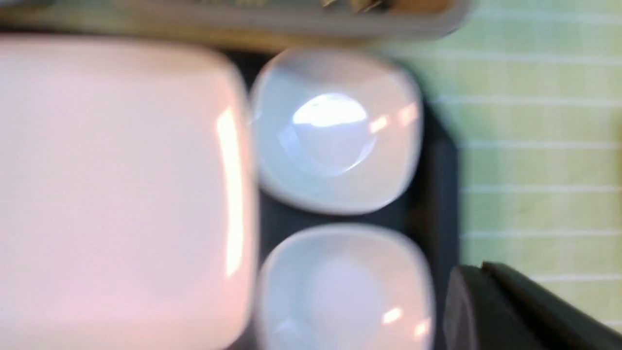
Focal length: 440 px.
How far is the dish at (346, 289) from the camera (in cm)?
32.4
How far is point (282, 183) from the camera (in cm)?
31.4
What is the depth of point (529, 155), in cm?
34.7
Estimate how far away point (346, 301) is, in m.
0.33
